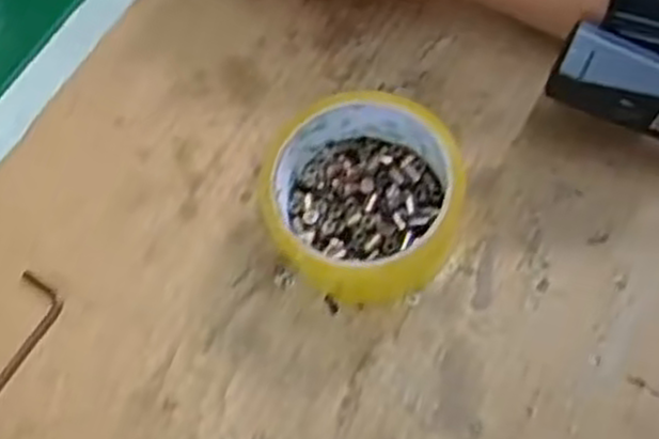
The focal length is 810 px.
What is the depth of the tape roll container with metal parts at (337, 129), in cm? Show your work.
Edges: (361, 91), (361, 305)
Actual span ≈ 10.1 cm
Apparent span = 305 − 91 = 214 px
Depth = focal length × actual span ÷ apparent span = 810 × 10.1 ÷ 214 = 38.2 cm
